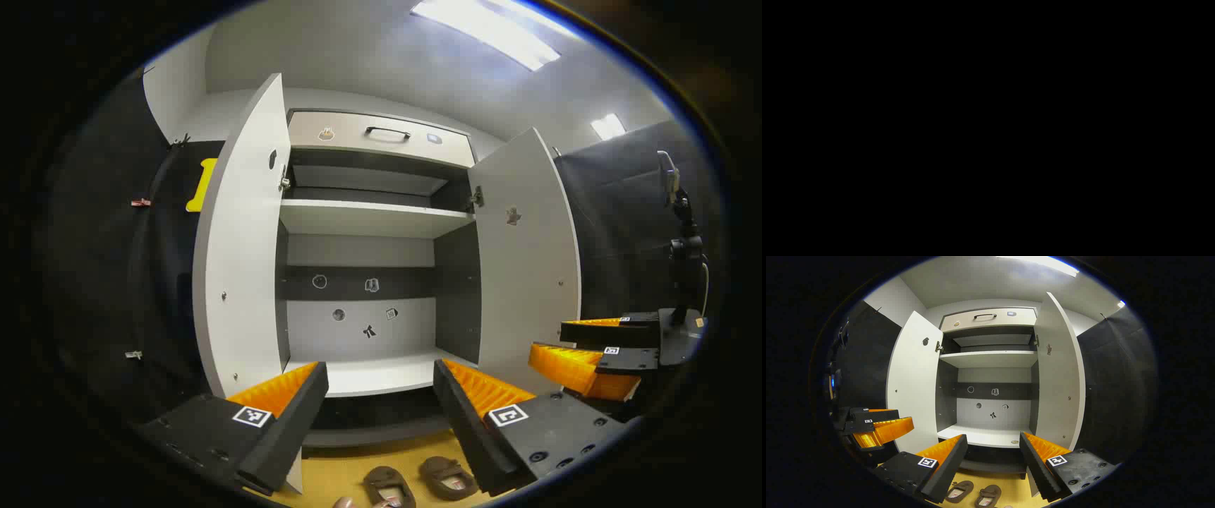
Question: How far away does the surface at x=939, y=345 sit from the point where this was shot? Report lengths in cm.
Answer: 49.9

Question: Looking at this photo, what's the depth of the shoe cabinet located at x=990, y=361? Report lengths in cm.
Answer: 58.2

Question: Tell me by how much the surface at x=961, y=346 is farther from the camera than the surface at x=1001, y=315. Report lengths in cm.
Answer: 27.8

